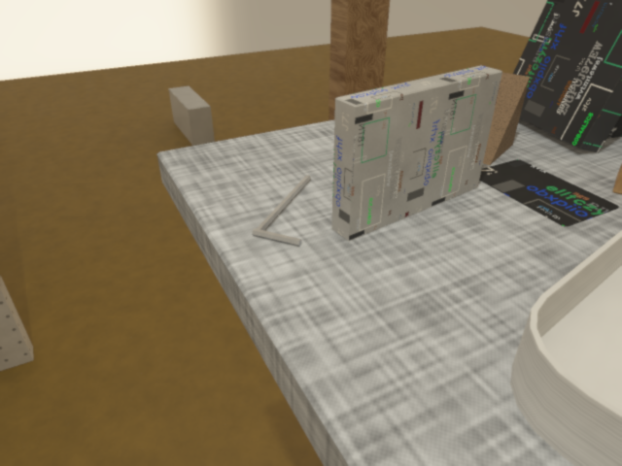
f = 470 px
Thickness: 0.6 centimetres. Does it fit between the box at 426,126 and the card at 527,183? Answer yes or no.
yes

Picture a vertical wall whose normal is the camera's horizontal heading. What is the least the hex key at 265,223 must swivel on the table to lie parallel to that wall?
68°

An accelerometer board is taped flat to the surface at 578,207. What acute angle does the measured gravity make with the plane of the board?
90°

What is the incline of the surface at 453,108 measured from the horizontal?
90°

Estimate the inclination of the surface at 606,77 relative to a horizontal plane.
73°

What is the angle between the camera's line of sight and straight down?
57°

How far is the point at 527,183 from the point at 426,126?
11.5 centimetres

